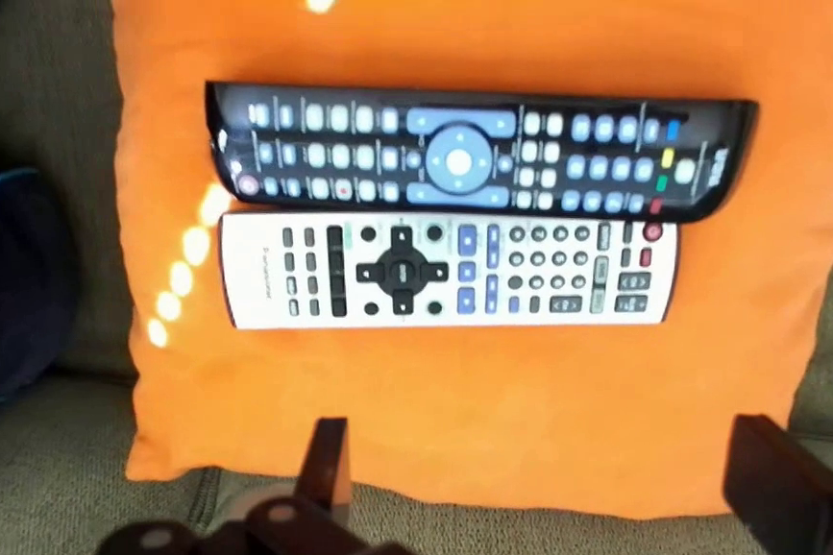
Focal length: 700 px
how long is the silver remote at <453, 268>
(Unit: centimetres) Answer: It measures roughly 19.8 cm.
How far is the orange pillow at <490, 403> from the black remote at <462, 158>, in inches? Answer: 4.9 in
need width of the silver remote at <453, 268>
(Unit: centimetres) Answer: Around 5.1 cm across.
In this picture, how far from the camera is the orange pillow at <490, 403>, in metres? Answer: Estimated at 0.347 m.
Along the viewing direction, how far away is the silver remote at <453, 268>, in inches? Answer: Approximately 12.2 in.
